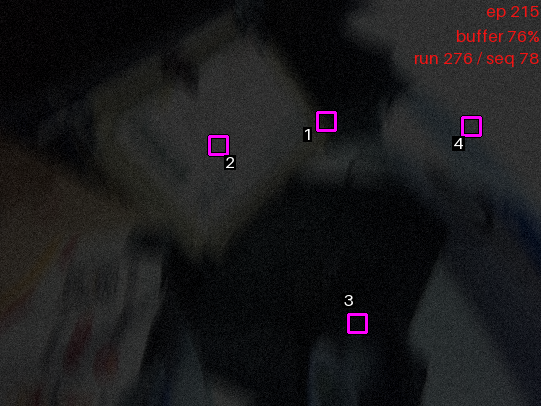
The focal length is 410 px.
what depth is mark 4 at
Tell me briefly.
The range from the camera to mark 4 is 190 millimetres.
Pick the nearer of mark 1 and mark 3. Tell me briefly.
Weighing mark 1 against mark 3 for camera distance, the nearer is mark 3.
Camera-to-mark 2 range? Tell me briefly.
Relative to the camera, mark 2 sits at a depth of 359 millimetres.
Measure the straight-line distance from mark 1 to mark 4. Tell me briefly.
The 3D distance between mark 1 and mark 4 comes to 274 millimetres.
